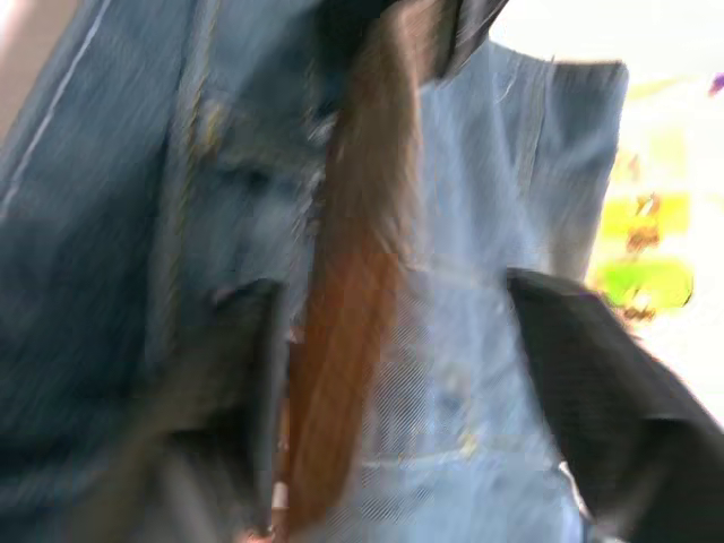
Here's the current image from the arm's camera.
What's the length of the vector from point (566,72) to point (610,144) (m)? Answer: 0.056 metres
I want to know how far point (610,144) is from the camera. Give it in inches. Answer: 11.5 inches
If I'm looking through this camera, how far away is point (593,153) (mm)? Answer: 293 millimetres
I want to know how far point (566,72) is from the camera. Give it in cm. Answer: 29.4 centimetres
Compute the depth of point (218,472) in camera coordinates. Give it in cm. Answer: 6.1 centimetres
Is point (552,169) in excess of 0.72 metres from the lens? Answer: no
